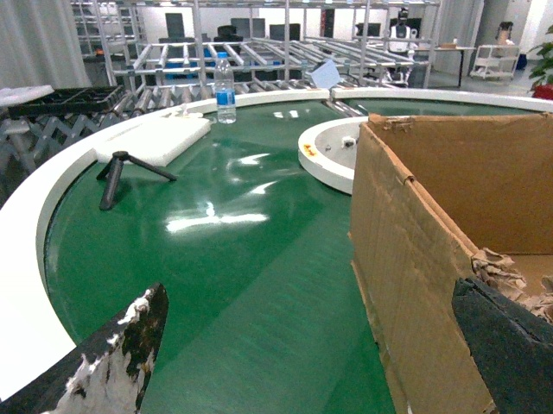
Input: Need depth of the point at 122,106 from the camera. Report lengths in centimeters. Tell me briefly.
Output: Around 159.6 cm.
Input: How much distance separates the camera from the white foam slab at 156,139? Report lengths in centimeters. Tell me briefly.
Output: Depth: 92.6 cm.
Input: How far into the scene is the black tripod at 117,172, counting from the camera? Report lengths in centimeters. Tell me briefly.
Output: Its depth is about 68.2 cm.
